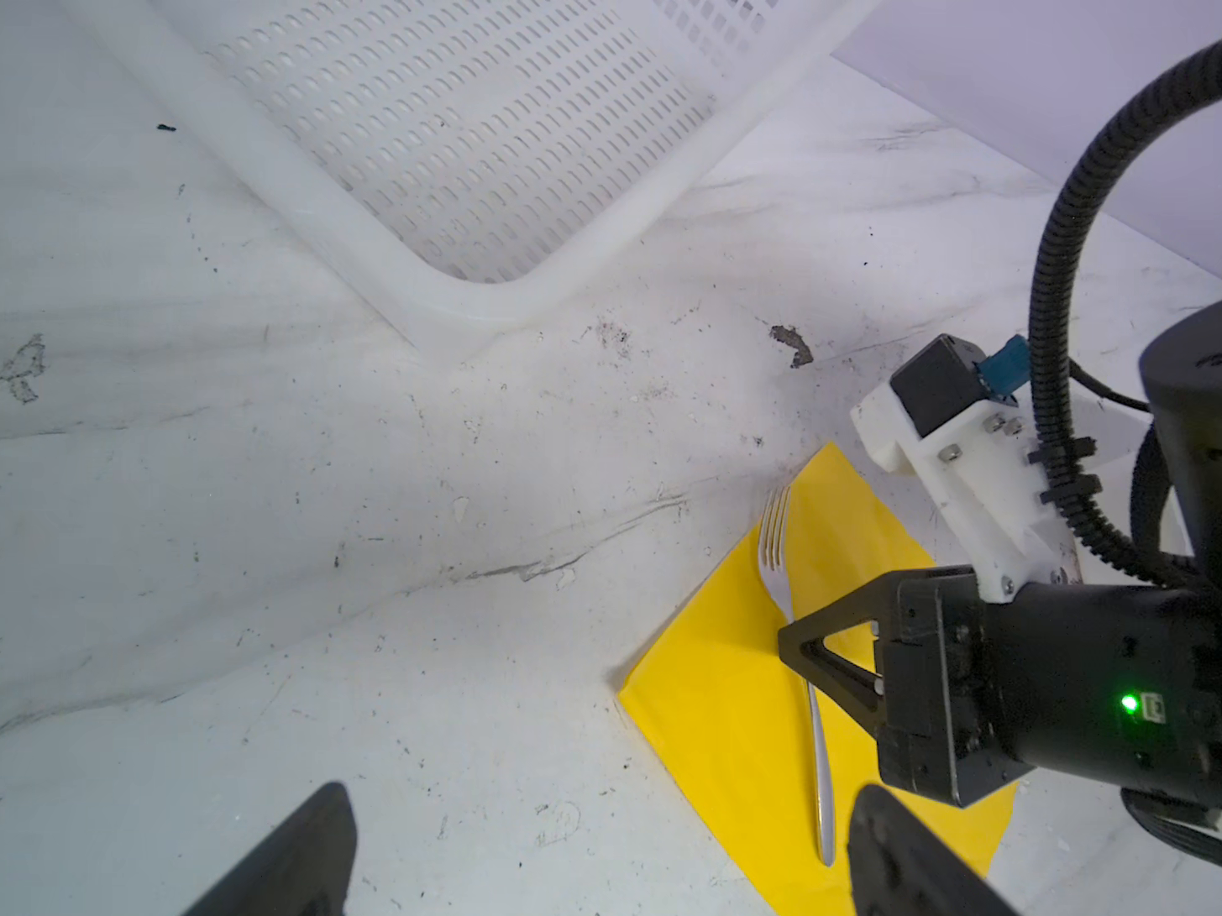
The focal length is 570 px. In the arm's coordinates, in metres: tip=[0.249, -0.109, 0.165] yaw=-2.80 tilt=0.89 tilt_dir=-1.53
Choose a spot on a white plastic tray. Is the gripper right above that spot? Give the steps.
White plastic tray: at (469, 144)
Spot straight below the gripper: (473, 772)
Offset right in the picture ≈ -0.028 m
Offset up in the picture ≈ 0.291 m
Picture right, in the arm's axes = (cos(yaw), sin(yaw)) = (cos(-2.80), sin(-2.80)) = (-0.942, -0.335)
Picture up, in the arm's axes = (-sin(yaw), cos(yaw)) = (0.335, -0.942)
Move = offset right × picture right + offset up × picture up = -0.028 × (-0.942, -0.335) + 0.291 × (0.335, -0.942) = (0.124, -0.265) m
Target = tip + move = (0.249, -0.109) + (0.124, -0.265) = (0.373, -0.374) m
Length of the move = √(0.124² + (-0.265)²) = 0.293 m
Lined up (within 0.02 m)? 0.293 ≥ 0.02, so no
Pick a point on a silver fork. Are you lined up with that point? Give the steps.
Silver fork: at (777, 512)
Spot straight below the gripper: (473, 772)
Offset right in the picture ≈ 0.154 m
Offset up in the picture ≈ 0.118 m
Picture right, in the arm's axes = (cos(yaw), sin(yaw)) = (cos(-2.80), sin(-2.80)) = (-0.942, -0.335)
Picture up, in the arm's axes = (-sin(yaw), cos(yaw)) = (0.335, -0.942)
Move = offset right × picture right + offset up × picture up = 0.154 × (-0.942, -0.335) + 0.118 × (0.335, -0.942) = (-0.106, -0.163) m
Target = tip + move = (0.249, -0.109) + (-0.106, -0.163) = (0.143, -0.272) m
Length of the move = √((-0.106)² + (-0.163)²) = 0.194 m
Lined up (within 0.02 m)? 0.194 ≥ 0.02, so no
